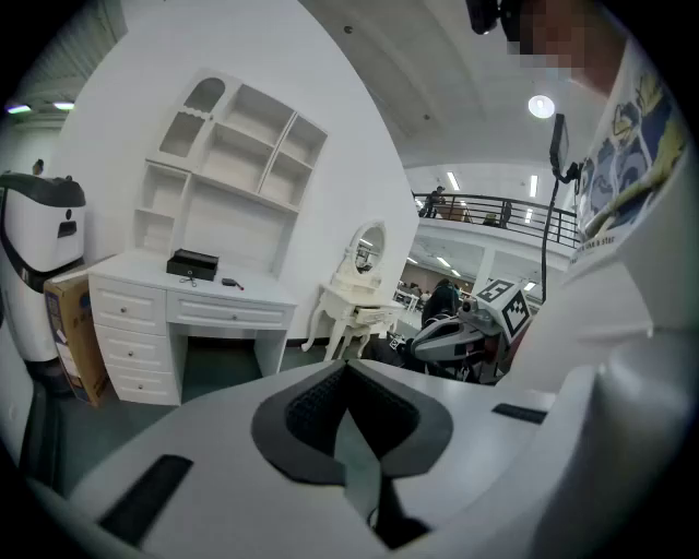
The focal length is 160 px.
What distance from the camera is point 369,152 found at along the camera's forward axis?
135.6cm

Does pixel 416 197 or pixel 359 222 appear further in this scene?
pixel 416 197

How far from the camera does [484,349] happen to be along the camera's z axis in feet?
0.630

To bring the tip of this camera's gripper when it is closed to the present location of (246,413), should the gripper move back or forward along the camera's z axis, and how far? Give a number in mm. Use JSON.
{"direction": "back", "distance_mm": 63}

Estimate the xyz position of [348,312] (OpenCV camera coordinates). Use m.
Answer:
(0.021, 0.258, 1.291)

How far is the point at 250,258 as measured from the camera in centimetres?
110.1

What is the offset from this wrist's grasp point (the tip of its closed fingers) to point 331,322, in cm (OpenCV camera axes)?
(-16.8, 40.4, 163.2)

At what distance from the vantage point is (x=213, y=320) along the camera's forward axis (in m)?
0.584

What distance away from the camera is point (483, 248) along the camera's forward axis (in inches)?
111.24

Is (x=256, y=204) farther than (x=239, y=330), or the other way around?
(x=239, y=330)

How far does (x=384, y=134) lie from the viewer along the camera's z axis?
4.573 ft

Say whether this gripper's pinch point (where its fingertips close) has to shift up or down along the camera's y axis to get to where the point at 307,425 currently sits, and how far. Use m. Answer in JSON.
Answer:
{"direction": "down", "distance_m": 0.018}

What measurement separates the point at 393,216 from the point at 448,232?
228.2 cm

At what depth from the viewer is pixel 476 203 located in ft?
9.896

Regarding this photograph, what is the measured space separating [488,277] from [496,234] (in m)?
0.886

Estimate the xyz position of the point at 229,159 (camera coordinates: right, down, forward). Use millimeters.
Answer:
(-751, -780, 790)

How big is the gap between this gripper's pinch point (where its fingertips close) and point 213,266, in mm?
946

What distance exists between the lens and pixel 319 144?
0.982 metres

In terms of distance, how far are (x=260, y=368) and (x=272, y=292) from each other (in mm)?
798

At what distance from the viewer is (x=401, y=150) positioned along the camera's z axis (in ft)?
10.799

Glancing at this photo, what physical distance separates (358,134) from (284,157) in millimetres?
843

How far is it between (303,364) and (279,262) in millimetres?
985

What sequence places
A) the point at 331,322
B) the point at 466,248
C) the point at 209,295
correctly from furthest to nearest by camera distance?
1. the point at 466,248
2. the point at 331,322
3. the point at 209,295

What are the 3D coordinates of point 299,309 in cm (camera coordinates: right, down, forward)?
(-42.8, 26.9, 147.5)

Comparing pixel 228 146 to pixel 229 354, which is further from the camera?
pixel 229 354

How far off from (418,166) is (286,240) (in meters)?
4.084

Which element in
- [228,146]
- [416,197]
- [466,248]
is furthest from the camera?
[416,197]
